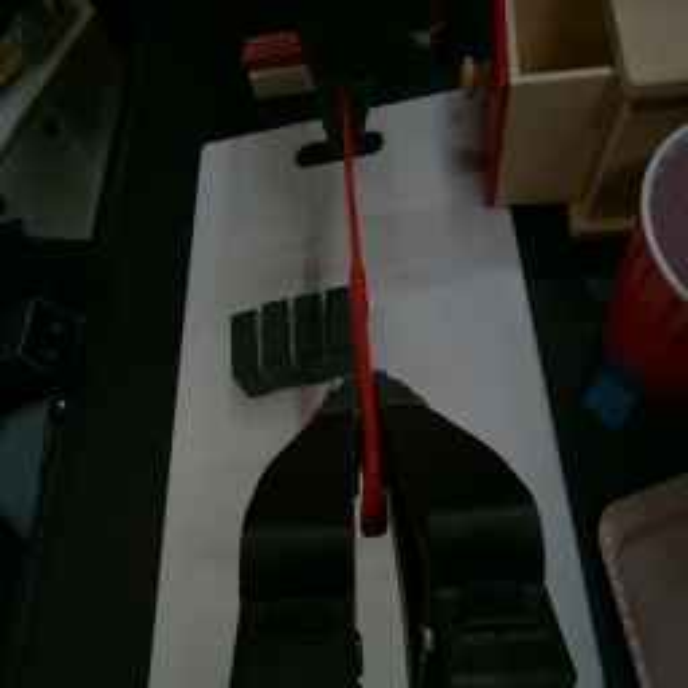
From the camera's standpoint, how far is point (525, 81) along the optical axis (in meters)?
0.256

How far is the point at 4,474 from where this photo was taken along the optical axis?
0.329m

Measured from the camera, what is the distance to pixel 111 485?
312 mm

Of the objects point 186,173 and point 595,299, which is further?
point 186,173

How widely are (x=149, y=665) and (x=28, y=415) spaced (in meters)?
0.190

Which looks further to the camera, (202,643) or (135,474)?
(135,474)

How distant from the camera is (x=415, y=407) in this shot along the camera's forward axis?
10.9 centimetres

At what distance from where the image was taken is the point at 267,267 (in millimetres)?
352

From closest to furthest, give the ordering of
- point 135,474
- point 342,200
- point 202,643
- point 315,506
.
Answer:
point 315,506, point 202,643, point 135,474, point 342,200

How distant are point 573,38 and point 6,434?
51.8cm

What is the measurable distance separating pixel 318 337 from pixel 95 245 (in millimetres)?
250

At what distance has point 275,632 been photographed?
6.8 centimetres

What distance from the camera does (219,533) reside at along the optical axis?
28.7cm

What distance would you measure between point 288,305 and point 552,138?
0.650 feet

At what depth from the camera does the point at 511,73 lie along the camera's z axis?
0.261m

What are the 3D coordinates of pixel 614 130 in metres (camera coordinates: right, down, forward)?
(0.167, -0.100, 0.259)

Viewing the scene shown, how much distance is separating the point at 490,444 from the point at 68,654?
30.0 cm

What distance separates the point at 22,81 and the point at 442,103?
2.074 ft

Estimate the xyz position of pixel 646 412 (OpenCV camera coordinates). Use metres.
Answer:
(0.193, 0.033, 0.268)

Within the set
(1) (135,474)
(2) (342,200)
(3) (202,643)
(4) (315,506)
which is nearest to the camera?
(4) (315,506)

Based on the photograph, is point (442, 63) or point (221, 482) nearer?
point (221, 482)

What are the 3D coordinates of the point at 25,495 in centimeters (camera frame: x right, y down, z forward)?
(-24.7, 8.7, 32.0)

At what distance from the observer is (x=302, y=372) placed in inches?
11.75
